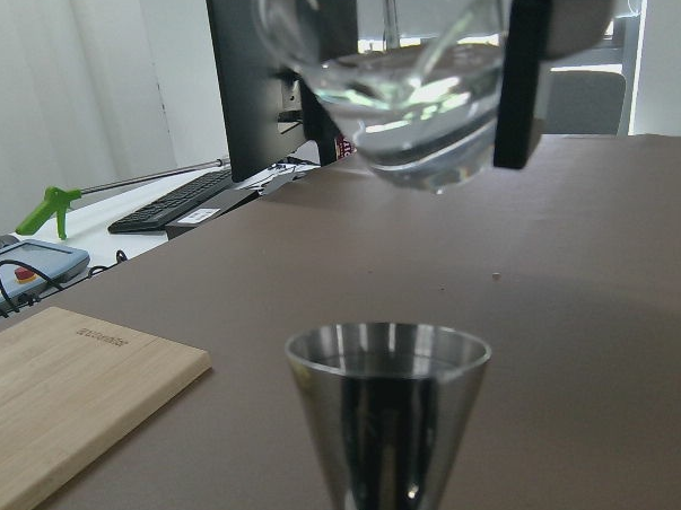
What's the distance from my viewpoint to pixel (x=587, y=293)?
Answer: Pixel (x=587, y=293) sits about 52.9 cm away.
What is the true 3D distance from pixel (x=306, y=455) to pixel (x=597, y=281)?
Answer: I get 36.4 cm.
In this picture, how far from the camera is pixel (x=262, y=309)?
Answer: 56.5 cm, roughly.
Distance between pixel (x=282, y=439) and pixel (x=264, y=126) please
Answer: Straight line: 76.8 cm.
Seen from the camera, which is farther off, pixel (x=264, y=126) or pixel (x=597, y=281)?
Answer: Pixel (x=264, y=126) is deeper.
I want to know how far pixel (x=306, y=455) is from the camera.
Answer: About 36.4 cm.
Let me know the depth of pixel (x=282, y=439).
Answer: 38.0 cm, roughly.
